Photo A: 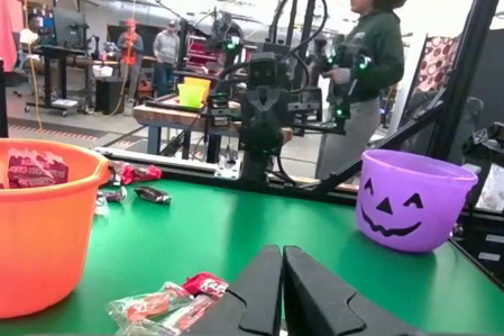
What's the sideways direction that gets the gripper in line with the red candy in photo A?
Left
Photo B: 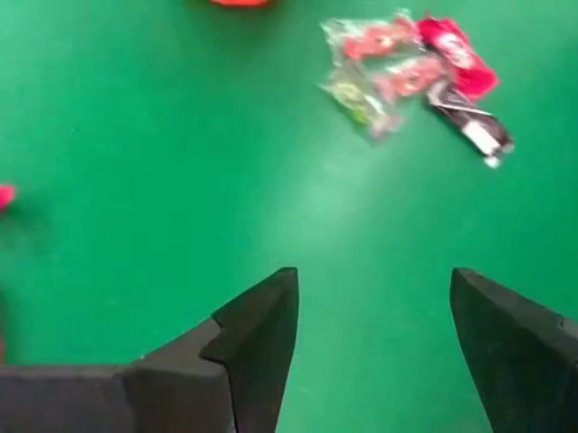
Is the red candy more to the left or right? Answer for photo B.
Right
